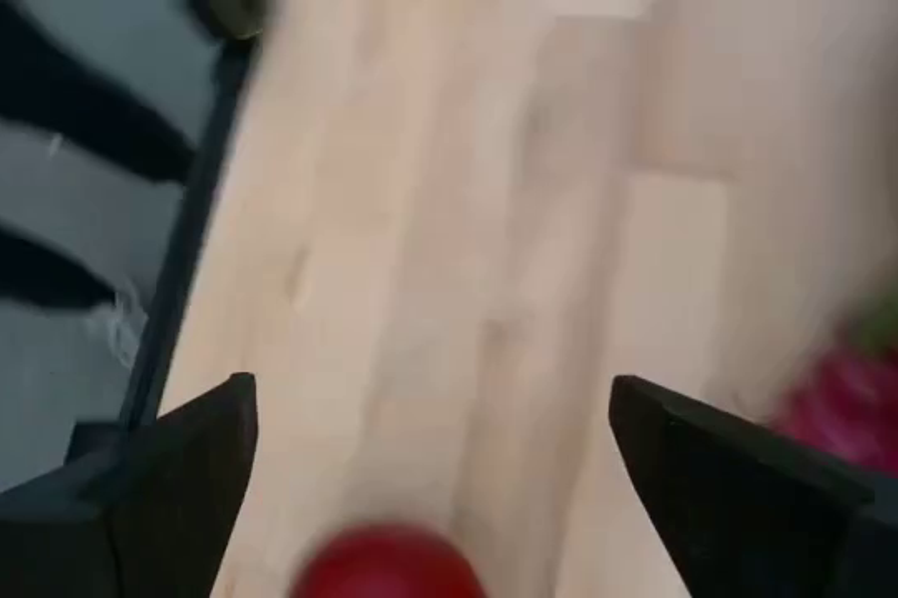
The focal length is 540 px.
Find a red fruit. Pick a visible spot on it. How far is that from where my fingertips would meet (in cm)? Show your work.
Where the fingertips would meet: pixel (444, 394), depth ≈ 10.9 cm
Red fruit: pixel (383, 562), depth ≈ 21.3 cm
Ahead = object depth - fingertip depth = 21.3 - 10.9 = 10.4 cm
Right of the fingertips ≈ -1.4 cm
Down from the fingertips ≈ 8.5 cm
Distance = √(ahead² + right² + down²) = √(10.4² + (-1.4)² + 8.5²) = 13.5 cm
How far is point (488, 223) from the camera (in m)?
0.25
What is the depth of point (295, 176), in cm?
27.2
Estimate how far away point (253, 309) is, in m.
0.27
